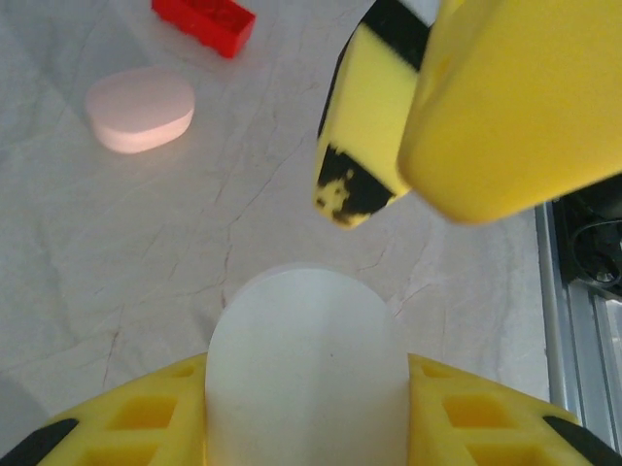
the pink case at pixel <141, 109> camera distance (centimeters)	20.6
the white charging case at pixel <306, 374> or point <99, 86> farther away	point <99, 86>
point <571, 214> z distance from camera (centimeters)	34.4
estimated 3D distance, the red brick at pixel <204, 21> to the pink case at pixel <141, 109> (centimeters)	9.4
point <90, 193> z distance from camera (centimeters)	20.3
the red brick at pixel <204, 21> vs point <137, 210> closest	point <137, 210>
